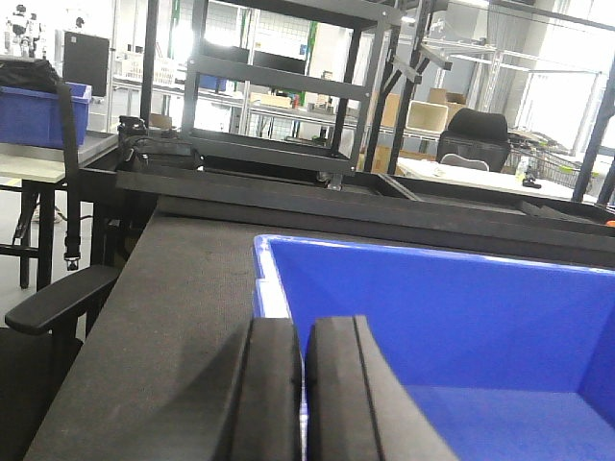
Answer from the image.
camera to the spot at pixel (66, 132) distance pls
Roughly 136.1 centimeters from the viewpoint.
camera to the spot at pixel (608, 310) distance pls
Roughly 59.0 centimeters from the viewpoint.
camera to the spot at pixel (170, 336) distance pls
Roughly 60.8 centimeters from the viewpoint.
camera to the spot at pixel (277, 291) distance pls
Roughly 37.4 centimeters from the viewpoint.
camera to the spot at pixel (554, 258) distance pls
Roughly 118.1 centimeters from the viewpoint.
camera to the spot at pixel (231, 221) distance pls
Roughly 108.0 centimeters from the viewpoint.
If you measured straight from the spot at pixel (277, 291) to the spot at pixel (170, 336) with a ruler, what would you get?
Estimated: 29.1 centimeters.
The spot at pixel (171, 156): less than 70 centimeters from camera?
no
